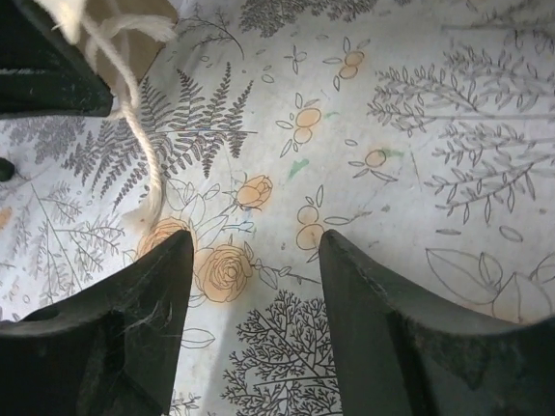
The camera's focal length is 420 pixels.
- Is the pale fringe at pixel [154, 25] at a distance of at most 0.06 m from the gripper's fingertips, in a straight line? (Y/N)
= N
- Which lateral direction should the end effector move to get clear of the floral cloth at pixel [407, 104]?
= left
- In the frame, which way do you look from the pale fringe at pixel [154, 25] to find the floral cloth at pixel [407, 104]: down or up?
= down
